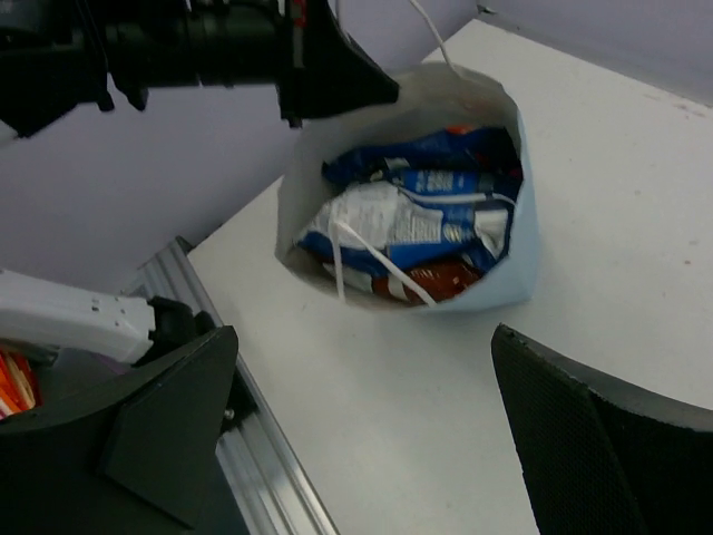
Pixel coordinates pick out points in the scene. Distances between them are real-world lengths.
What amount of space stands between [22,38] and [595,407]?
35.0 centimetres

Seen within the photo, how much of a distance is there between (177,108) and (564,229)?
1.934 feet

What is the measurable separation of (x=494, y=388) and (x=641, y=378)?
0.148 m

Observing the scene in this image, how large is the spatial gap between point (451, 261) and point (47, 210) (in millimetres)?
630

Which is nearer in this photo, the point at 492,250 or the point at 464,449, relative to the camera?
the point at 492,250

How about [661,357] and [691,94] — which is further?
[691,94]

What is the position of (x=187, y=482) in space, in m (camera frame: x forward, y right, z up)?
(0.110, -0.045, -0.052)

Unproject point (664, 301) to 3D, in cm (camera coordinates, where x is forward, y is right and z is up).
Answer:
(47.5, 32.8, -3.0)

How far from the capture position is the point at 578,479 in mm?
89

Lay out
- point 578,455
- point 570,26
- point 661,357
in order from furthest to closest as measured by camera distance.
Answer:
point 570,26
point 661,357
point 578,455

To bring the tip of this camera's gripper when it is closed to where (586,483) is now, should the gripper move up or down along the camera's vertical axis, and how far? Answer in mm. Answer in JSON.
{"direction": "down", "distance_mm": 23}

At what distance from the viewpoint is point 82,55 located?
27.2 cm

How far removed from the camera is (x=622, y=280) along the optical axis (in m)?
0.502

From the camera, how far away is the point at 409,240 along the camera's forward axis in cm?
36.0

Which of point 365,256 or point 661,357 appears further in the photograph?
point 661,357

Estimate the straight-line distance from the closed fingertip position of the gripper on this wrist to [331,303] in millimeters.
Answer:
480

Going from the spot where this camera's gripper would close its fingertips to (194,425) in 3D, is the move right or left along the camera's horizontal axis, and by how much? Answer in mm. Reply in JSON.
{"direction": "left", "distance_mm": 43}

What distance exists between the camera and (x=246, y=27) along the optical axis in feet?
0.942

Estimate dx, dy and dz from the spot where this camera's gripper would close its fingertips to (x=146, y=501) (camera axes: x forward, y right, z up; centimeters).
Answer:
(-6.0, -4.4, -2.9)

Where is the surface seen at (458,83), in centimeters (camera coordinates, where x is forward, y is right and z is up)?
(36.1, 7.7, 15.9)

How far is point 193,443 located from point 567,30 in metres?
0.843

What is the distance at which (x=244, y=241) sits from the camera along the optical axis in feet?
2.467

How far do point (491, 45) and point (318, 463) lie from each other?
0.741m

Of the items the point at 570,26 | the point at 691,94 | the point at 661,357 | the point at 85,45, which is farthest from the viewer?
the point at 570,26

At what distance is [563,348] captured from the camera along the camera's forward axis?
19.24 inches

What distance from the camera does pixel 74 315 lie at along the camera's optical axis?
43.6 centimetres

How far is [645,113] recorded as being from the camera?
59.9cm
